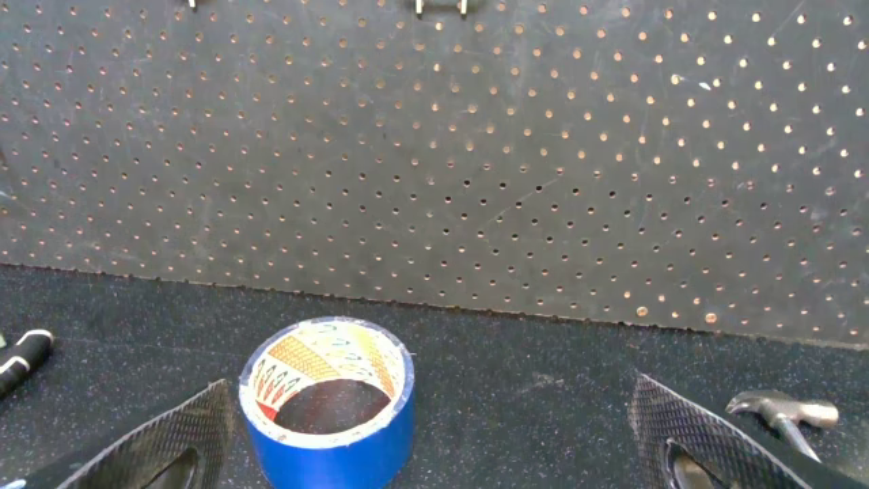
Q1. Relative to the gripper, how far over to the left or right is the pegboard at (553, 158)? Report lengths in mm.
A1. Right by 78 mm.

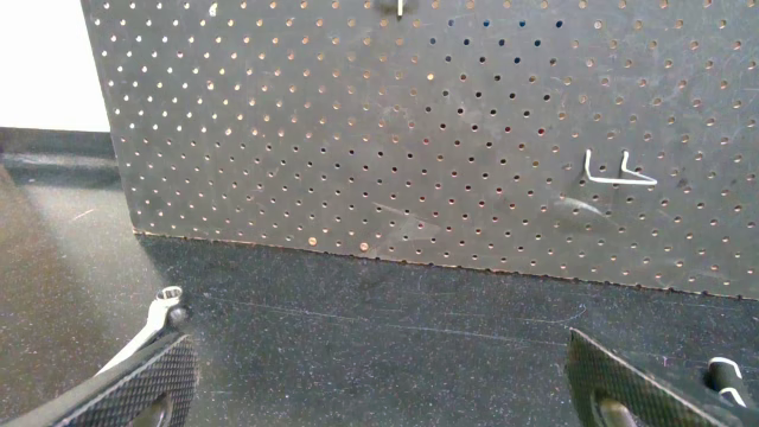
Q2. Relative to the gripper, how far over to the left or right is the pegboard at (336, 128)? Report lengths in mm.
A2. Left by 48 mm.

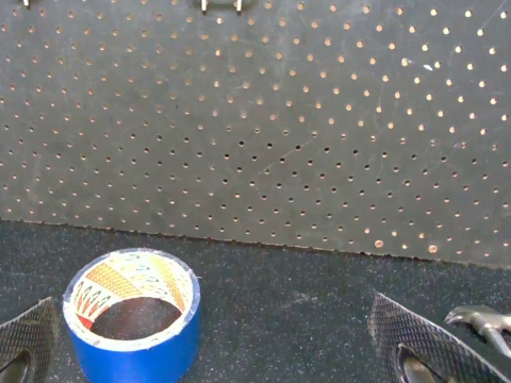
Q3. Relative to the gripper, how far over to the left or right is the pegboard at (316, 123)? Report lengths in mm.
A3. Right by 85 mm.

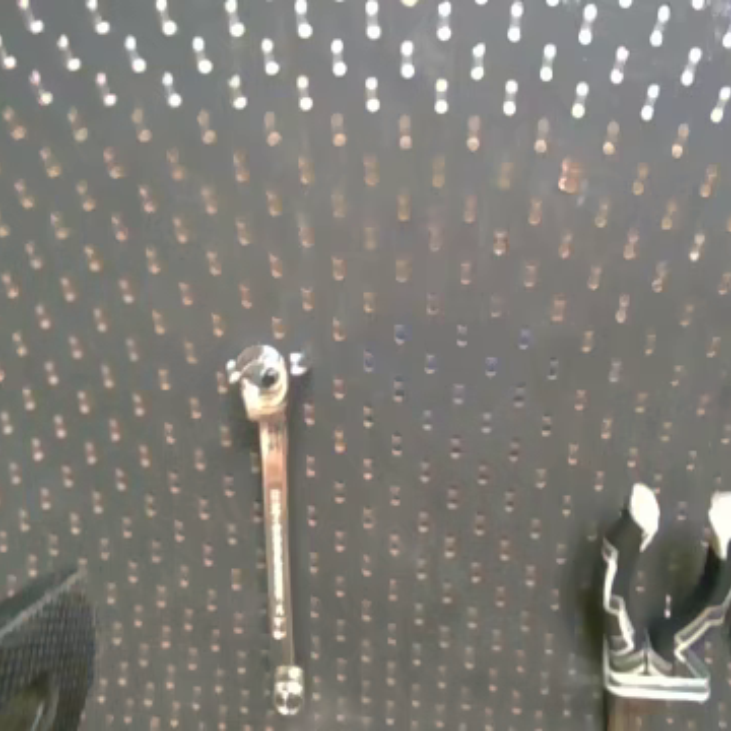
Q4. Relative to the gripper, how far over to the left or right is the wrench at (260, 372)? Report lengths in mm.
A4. Left by 68 mm.

